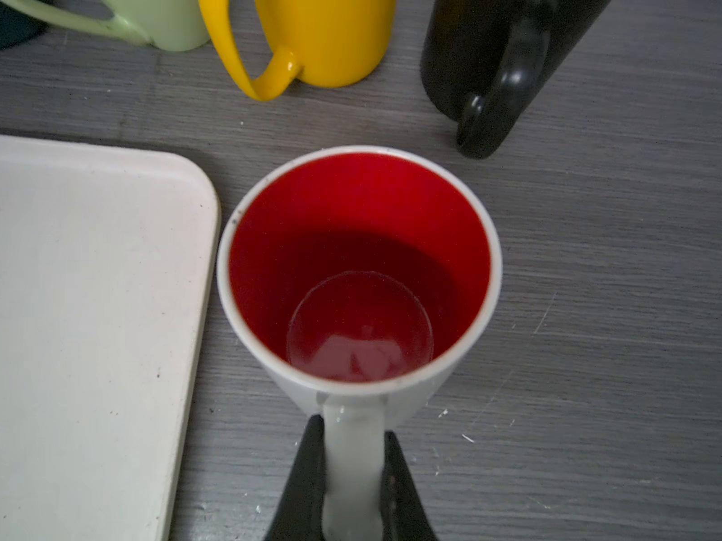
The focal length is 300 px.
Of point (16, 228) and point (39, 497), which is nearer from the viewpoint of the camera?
point (39, 497)

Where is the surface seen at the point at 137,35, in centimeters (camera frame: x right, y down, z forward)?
(-13.2, -13.1, 18.4)

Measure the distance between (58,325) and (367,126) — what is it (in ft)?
0.68

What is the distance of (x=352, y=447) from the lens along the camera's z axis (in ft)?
0.24

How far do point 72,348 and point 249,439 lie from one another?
0.11m

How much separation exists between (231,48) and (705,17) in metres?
0.33

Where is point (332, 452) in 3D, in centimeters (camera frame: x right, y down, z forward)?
(-0.7, 4.2, 7.4)

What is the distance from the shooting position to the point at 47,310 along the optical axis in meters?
0.17

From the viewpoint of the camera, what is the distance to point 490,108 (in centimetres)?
13.1

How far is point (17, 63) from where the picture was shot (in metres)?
0.20

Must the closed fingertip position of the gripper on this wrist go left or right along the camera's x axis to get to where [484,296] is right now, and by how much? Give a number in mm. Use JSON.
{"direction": "right", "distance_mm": 35}

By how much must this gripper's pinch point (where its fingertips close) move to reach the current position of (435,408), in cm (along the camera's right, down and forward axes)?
(4.1, 2.1, 7.4)

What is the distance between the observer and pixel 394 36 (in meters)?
0.21

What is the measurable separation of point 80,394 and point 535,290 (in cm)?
25.9

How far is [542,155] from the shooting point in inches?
7.77

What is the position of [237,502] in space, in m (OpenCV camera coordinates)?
(-0.064, 0.112, 0.157)

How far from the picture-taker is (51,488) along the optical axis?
154mm

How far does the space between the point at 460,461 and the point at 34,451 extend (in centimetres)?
22.2

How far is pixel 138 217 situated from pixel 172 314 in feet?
0.19

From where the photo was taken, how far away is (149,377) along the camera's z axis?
0.16 m

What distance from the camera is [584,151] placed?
0.652 ft

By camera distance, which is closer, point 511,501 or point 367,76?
point 511,501

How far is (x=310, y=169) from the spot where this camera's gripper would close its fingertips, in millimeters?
87

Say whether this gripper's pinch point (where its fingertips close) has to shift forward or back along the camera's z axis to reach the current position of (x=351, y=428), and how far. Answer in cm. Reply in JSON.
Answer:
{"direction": "back", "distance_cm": 1.7}
